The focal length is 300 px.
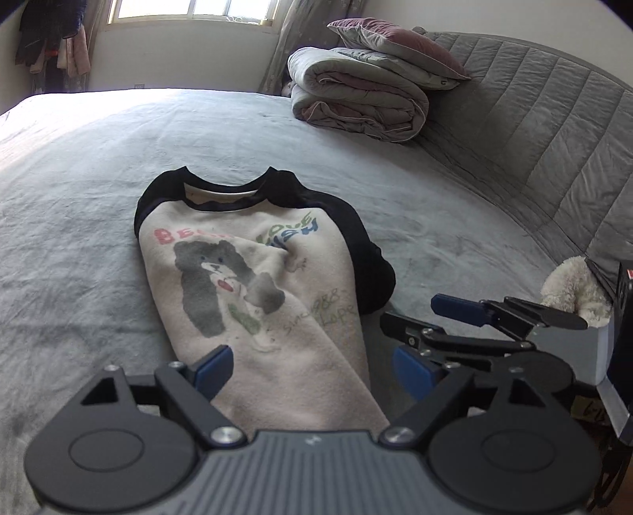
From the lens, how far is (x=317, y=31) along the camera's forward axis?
1.710 m

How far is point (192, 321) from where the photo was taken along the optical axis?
8.09 inches

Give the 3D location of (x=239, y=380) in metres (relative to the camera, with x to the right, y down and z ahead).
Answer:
(-0.046, 0.063, 0.175)

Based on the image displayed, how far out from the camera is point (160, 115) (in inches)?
26.79

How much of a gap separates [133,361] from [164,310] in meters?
0.050

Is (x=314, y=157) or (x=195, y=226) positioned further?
(x=314, y=157)

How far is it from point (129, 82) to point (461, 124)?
92.58 inches

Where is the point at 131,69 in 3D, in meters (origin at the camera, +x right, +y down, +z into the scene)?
(-1.421, -1.639, 1.549)

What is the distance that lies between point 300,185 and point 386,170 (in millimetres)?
373

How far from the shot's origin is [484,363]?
12.4 centimetres

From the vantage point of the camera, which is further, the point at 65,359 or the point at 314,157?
the point at 314,157

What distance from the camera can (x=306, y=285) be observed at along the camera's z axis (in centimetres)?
24.6

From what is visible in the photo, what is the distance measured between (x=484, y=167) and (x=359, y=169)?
1.663 feet

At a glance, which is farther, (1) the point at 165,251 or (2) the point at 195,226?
(2) the point at 195,226

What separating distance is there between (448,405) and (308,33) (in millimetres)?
2524

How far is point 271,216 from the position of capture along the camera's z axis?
15.10 inches

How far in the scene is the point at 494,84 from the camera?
757 mm

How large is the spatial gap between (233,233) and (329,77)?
2.588 ft

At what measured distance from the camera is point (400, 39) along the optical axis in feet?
2.392

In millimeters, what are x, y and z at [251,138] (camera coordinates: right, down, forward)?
(-148, -338, 648)

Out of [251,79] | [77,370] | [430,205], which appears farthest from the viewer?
[251,79]

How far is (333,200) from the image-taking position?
353 millimetres

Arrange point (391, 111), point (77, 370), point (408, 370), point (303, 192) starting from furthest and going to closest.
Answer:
point (391, 111), point (303, 192), point (77, 370), point (408, 370)
